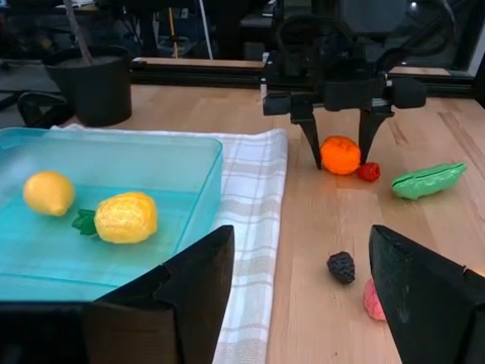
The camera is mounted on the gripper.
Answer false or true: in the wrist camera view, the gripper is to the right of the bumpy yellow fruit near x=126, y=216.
True
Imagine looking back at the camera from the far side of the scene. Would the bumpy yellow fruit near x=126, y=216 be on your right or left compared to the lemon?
Left
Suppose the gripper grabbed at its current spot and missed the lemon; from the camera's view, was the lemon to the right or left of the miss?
Left
